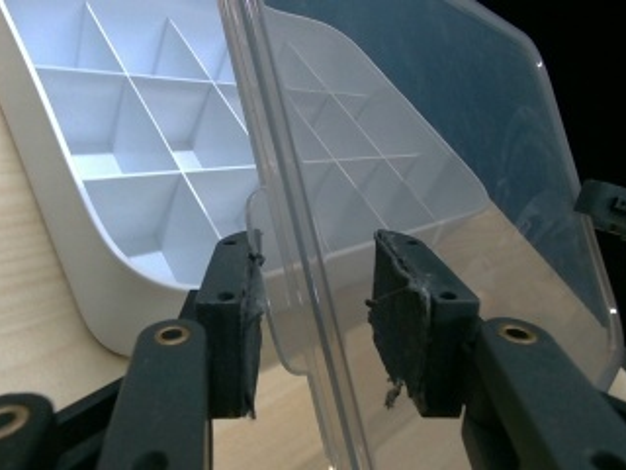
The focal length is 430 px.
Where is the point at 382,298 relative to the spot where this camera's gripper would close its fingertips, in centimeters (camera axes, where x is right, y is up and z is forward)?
(1.4, -0.7, -1.6)

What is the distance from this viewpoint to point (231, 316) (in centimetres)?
7.2

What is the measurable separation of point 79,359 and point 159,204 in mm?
85

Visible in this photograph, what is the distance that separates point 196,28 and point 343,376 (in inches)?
12.37

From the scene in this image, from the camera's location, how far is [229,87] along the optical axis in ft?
0.955

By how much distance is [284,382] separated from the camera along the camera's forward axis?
240mm

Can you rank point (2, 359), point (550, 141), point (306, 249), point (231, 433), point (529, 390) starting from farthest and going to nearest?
point (550, 141) > point (231, 433) > point (2, 359) > point (306, 249) > point (529, 390)

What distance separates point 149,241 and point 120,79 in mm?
96

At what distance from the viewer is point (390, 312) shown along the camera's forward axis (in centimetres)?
9.4

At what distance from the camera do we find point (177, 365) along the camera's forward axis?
0.061 m

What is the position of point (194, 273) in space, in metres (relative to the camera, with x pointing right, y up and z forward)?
(-0.065, -0.021, 0.227)

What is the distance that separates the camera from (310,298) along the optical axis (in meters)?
0.094

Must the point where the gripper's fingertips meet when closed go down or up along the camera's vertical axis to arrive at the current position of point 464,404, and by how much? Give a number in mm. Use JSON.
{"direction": "down", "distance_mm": 23}

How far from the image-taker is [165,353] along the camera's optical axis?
2.49 inches

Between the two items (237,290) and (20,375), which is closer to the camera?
(237,290)

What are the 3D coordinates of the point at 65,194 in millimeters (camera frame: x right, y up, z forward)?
(-104, 17, 171)

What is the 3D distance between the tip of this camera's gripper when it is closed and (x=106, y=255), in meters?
0.084

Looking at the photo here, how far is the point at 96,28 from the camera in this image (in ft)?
0.846

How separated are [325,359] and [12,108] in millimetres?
228

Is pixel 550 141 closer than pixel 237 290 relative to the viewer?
No

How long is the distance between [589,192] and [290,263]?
286 millimetres

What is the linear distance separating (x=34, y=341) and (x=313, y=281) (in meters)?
0.158

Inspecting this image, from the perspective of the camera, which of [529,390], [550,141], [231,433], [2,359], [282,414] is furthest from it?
[550,141]

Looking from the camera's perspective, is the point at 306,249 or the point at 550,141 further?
the point at 550,141

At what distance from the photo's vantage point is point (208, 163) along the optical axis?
30.4 centimetres

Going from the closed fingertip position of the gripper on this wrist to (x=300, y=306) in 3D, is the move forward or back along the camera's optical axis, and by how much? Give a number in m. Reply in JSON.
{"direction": "back", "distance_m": 0.018}

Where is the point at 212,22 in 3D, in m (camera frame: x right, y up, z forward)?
(-0.079, 0.166, 0.327)
